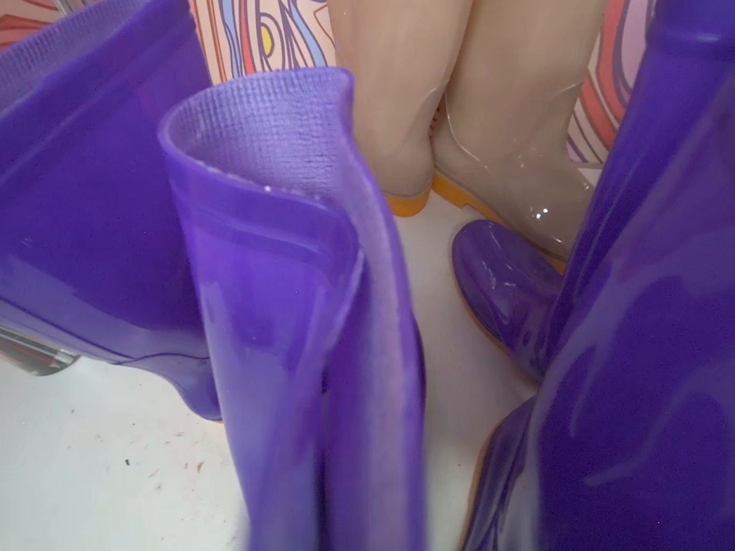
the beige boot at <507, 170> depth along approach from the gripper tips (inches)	11.5
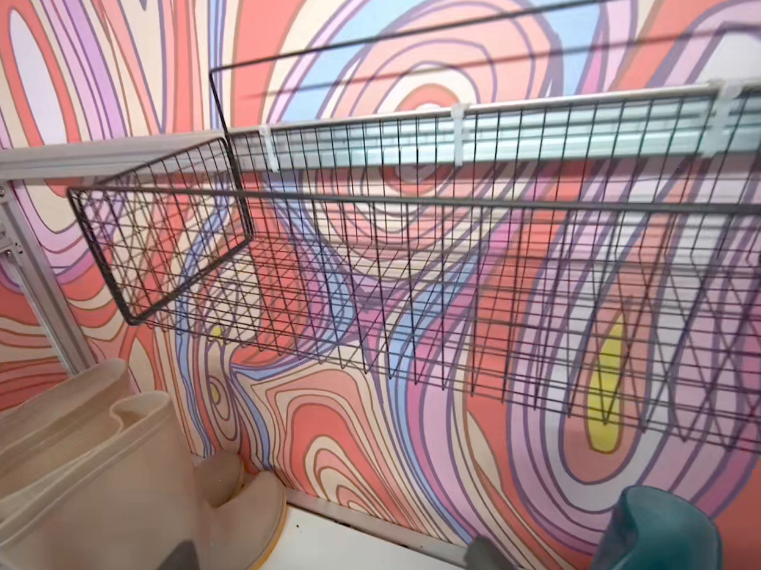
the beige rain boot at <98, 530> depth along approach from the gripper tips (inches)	6.7
